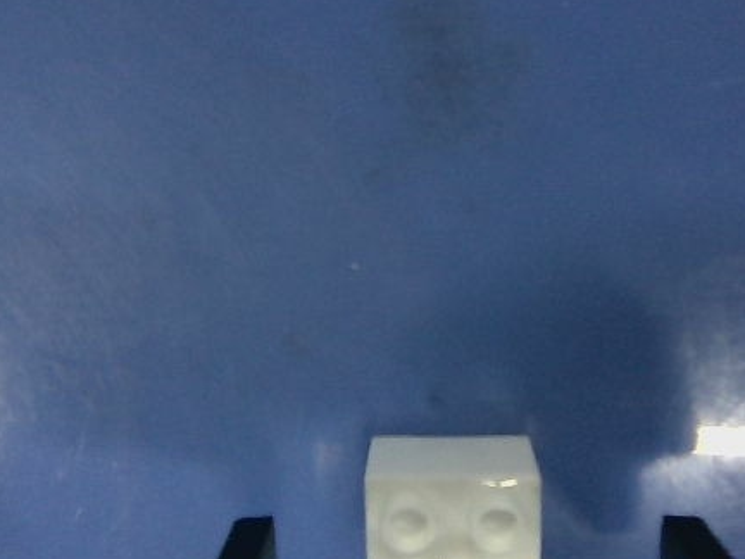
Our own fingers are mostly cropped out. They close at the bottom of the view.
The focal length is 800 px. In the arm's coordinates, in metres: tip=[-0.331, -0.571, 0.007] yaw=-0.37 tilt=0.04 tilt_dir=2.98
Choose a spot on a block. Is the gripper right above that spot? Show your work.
Block: at (454, 537)
Spot straight below the gripper: (473, 542)
Error right in the image ≈ -0.004 m
Error up in the image ≈ 0.004 m
Image right, in the arm's axes = (cos(yaw), sin(yaw)) = (cos(-0.37), sin(-0.37)) = (0.932, -0.362)
Image up, in the arm's axes = (-sin(yaw), cos(yaw)) = (0.362, 0.932)
Move = error right × image right + error up × image up = -0.004 × (0.932, -0.362) + 0.004 × (0.362, 0.932) = (-0.002, 0.005) m
New position = tip + move = (-0.331, -0.571) + (-0.002, 0.005) = (-0.333, -0.566) m
Distance to move = √((-0.002)² + 0.005²) = 0.005 m
Lined up (within 0.02 m)? 0.005 < 0.02, so yes
